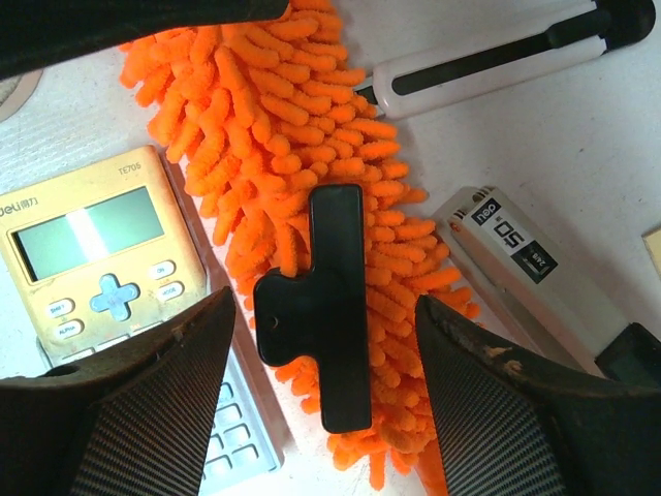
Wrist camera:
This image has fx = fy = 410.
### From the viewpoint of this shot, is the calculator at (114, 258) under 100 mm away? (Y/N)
N

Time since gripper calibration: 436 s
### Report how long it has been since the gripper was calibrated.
436 seconds

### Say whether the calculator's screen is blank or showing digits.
The calculator's screen is blank.

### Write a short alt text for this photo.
A black plastic piece rests on a fluffy orange duster between a calculator and other desk items, with dark gripper fingers in the foreground.

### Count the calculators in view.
One

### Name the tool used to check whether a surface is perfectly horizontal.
A spirit level

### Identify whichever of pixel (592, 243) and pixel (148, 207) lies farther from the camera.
pixel (592, 243)

